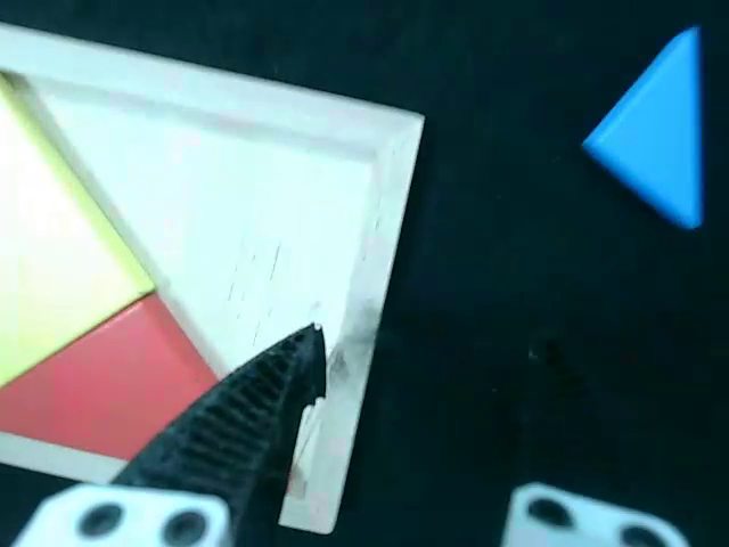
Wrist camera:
Prompt: Report the depth value at pixel 458,352. Use millimeters.
Response: 156

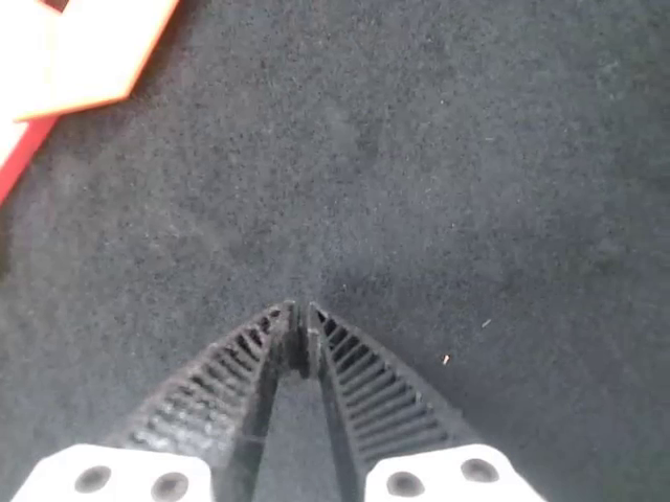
Prompt: Report the depth value at the red triangle at 16,168. Use millimeters.
Response: 159

